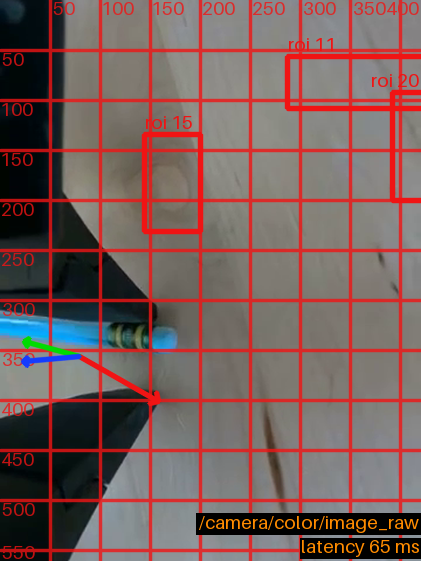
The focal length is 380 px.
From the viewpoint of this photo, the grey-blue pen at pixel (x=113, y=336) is 10.2 centimetres away.
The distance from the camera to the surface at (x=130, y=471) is 9.6 centimetres.
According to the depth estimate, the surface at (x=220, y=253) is 9.5 centimetres from the camera.
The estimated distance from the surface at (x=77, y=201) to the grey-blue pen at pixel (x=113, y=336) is 4.5 centimetres.
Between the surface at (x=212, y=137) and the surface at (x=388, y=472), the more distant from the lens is the surface at (x=212, y=137).
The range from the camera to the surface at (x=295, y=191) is 8.9 centimetres.
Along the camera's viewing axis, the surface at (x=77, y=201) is 11.8 centimetres out.
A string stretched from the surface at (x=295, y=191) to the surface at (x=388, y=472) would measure 6.3 centimetres.
